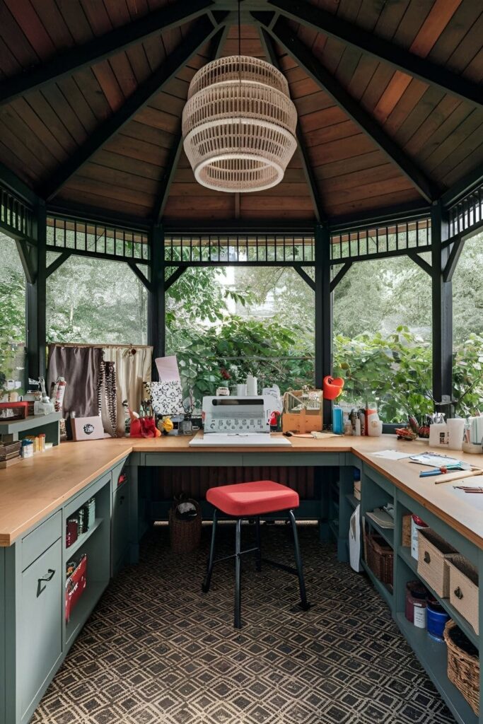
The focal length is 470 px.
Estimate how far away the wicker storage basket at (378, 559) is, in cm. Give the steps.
Endpoints: (365, 533), (391, 587)
Physical size ≈ 38.0 cm
Size in the image = √((391 - 365)² + (587 - 533)²) = 60 px
Distance = focal length · physical size / size in the image = 470 · 38.0 / 60 = 297.7 cm
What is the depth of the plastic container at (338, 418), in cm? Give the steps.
Endpoints: (338, 405), (337, 434)
Physical size ≈ 24.6 cm
Size in the image = √((338 - 337)² + (434 - 405)²) = 29 px
Distance = focal length · physical size / size in the image = 470 · 24.6 / 29 = 398.7 cm
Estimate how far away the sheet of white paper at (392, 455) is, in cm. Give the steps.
Endpoints: (371, 453), (409, 457)
Physical size ≈ 24.6 cm
Size in the image = √((409 - 371)² + (457 - 453)²) = 38 px
Distance = focal length · physical size / size in the image = 470 · 24.6 / 38 = 304.3 cm
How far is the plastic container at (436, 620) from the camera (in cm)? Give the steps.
Endpoints: (436, 602), (436, 640)
Physical size ≈ 18.6 cm
Size in the image = 640 - 602 = 38 px
Distance = focal length · physical size / size in the image = 470 · 18.6 / 38 = 230.1 cm
